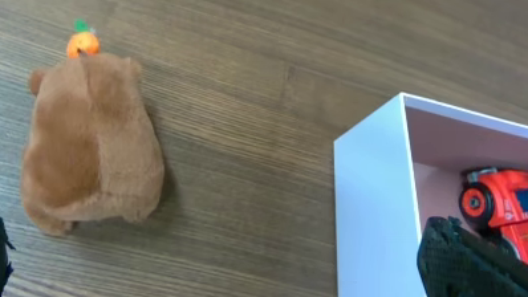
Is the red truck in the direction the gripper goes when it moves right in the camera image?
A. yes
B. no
A. yes
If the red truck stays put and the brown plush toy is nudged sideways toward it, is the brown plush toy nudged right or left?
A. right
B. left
A. right
